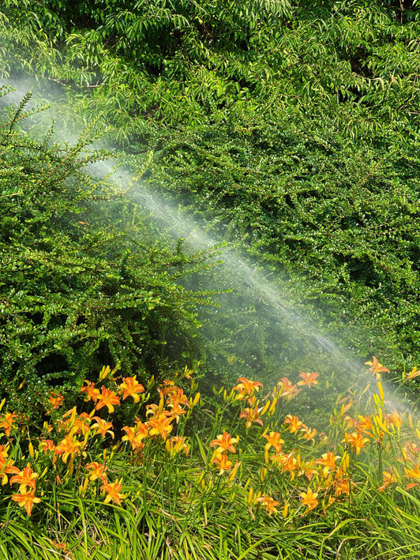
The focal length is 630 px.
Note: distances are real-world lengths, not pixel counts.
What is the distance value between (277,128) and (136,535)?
348cm

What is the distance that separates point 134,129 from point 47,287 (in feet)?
7.96

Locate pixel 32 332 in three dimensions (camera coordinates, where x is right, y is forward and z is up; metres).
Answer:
(-0.81, 2.89, -0.24)

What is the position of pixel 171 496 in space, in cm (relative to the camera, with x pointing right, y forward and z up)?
(-17, 286, -99)

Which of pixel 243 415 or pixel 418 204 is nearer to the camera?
pixel 243 415

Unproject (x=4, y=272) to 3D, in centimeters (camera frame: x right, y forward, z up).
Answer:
(-98, 301, 4)

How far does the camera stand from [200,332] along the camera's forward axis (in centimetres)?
351

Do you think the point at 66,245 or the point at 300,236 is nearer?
the point at 66,245

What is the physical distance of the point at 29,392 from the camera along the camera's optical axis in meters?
2.82

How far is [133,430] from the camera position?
9.06ft

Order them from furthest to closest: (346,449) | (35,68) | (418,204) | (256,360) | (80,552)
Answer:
(35,68), (418,204), (256,360), (346,449), (80,552)

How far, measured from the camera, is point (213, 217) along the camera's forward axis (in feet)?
14.4

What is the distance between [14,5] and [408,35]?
164 inches

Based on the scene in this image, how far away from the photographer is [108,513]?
2.73 meters

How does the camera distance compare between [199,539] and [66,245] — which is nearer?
[199,539]

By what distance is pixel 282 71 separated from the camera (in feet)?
21.3

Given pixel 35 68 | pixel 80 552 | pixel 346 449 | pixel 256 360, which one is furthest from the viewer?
pixel 35 68

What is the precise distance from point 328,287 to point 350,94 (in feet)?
10.6

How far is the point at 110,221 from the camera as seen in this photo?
155 inches

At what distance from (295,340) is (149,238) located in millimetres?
1077

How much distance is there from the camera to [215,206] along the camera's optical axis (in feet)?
14.3

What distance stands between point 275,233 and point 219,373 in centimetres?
130

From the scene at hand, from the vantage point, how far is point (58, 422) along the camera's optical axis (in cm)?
280
